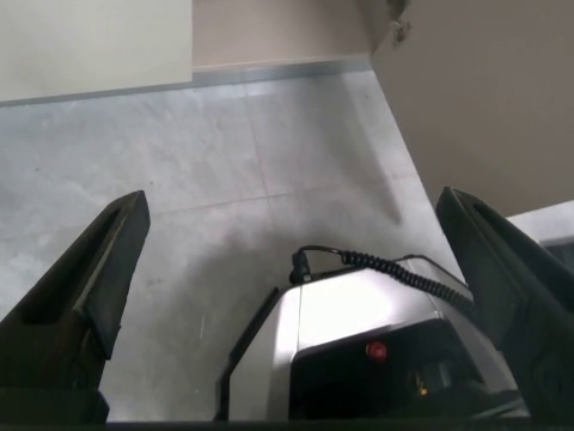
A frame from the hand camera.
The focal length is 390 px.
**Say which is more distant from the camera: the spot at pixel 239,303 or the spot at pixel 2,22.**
spot at pixel 239,303

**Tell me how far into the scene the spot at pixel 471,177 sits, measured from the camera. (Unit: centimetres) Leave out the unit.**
66

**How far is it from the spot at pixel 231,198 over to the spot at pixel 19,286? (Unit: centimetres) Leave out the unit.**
42

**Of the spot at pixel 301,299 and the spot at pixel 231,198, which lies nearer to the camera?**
spot at pixel 301,299

